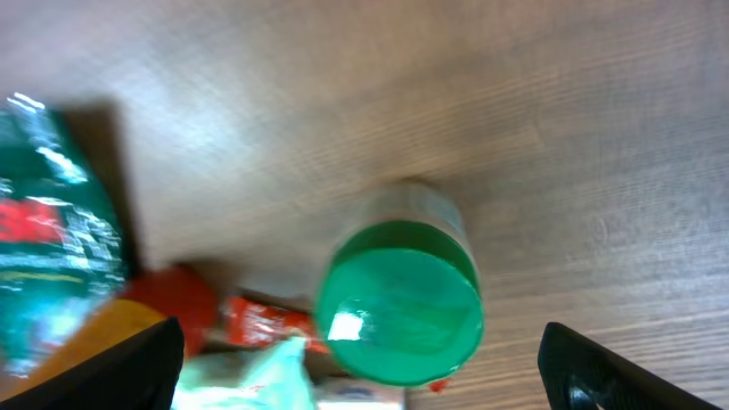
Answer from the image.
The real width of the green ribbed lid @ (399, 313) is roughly 2.6 inches.
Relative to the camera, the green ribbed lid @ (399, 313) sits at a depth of 5.5 inches.
